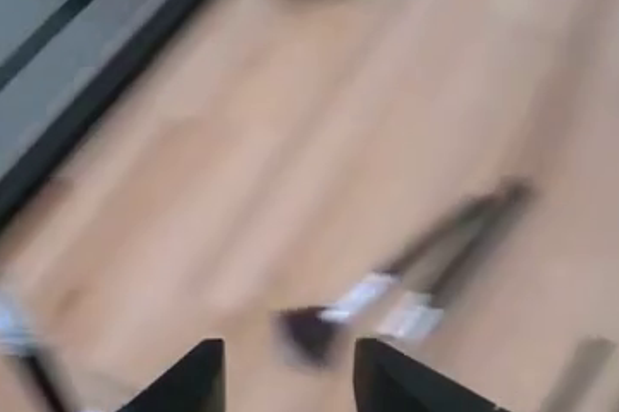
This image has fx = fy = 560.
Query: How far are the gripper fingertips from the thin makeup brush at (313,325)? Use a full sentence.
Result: The thin makeup brush at (313,325) is located 7.9 in from the end effector's fingertips.
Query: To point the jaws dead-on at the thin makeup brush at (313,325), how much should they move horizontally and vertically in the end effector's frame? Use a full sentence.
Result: The alignment correction needed for the thin makeup brush at (313,325) in gripper coordinates is 1.1 in right and 3.0 in down.
